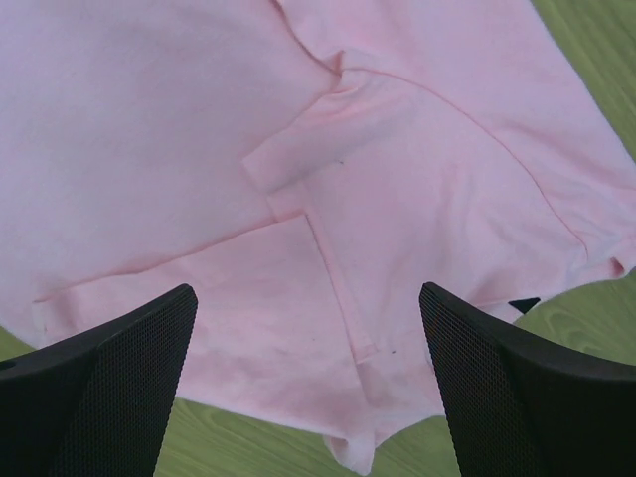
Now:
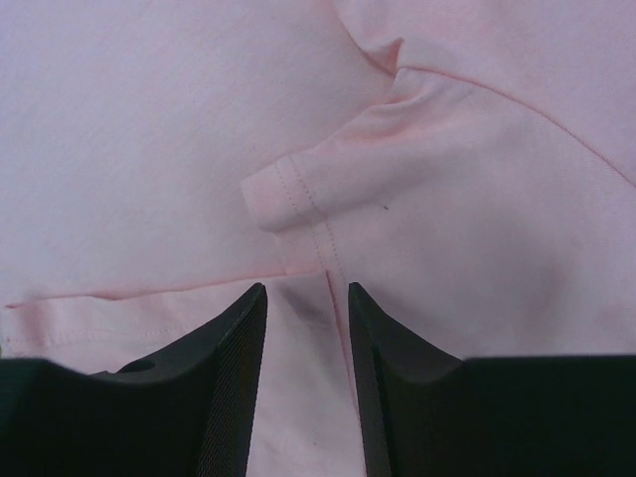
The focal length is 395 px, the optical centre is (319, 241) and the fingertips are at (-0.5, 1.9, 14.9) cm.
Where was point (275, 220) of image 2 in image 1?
[276, 183]
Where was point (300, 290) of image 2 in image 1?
[290, 231]
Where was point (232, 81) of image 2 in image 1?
[216, 86]
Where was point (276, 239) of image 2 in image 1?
[268, 198]
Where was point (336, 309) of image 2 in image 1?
[316, 239]
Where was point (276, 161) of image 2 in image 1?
[264, 141]
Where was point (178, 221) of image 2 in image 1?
[184, 199]
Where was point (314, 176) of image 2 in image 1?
[295, 148]
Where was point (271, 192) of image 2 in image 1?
[268, 164]
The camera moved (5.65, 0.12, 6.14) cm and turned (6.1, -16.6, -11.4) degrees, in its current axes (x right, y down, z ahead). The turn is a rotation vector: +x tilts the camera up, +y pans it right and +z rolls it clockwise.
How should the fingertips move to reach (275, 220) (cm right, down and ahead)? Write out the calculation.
Same point in image 1: (276, 183)
Lens distortion: small
Without the rotation = (276, 183) rotated by (-6.1, 16.6, 11.4) degrees = (399, 229)
Parallax in x = 399 - 275 = 124 px
Pixels from centre = 399 - 319 = 80 px
Depth = (focal length * move right - pixels from centre * move ahead) / parallax = (395 * 5.65 - 80 * 6.14) / 124 = (2231.75 - 491.2) / 124 = 1740.55 / 124 = 14.0 cm
Right of the camera = (x - centre x) * depth / focal length = (275 - 319) * 14.0 / 395 = -1.6 cm
Down from the camera = (y - centre y) * depth / focal length = (220 - 241) * 14.0 / 395 = -0.7 cm
From the fingertips = (right, down, depth) - fingertips = (-1.6, -0.7, 14.0) - (-0.5, 1.9, 14.9) = (-1.1, -2.6, -0.9) cm
Would the fingertips close on that exact spot? no
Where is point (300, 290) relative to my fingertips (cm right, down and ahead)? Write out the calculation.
Same point in image 1: (290, 231)
Lens distortion: small
Without the rotation = (290, 231) rotated by (-6.1, 16.6, 11.4) degrees = (404, 279)
Parallax in x = 404 - 300 = 104 px
Pixels from centre = 404 - 319 = 85 px
Depth = (focal length * move right - pixels from centre * move ahead) / parallax = (395 * 5.65 - 85 * 6.14) / 104 = (2231.75 - 521.9) / 104 = 1709.85 / 104 = 16.4 cm
Right of the camera = (x - centre x) * depth / focal length = (300 - 319) * 16.4 / 395 = -0.8 cm
Down from the camera = (y - centre y) * depth / focal length = (290 - 241) * 16.4 / 395 = 2.0 cm
From the fingertips = (right, down, depth) - fingertips = (-0.8, 2.0, 16.4) - (-0.5, 1.9, 14.9) = (-0.3, 0.1, 1.5) cm
Would the fingertips close on that exact spot? maybe
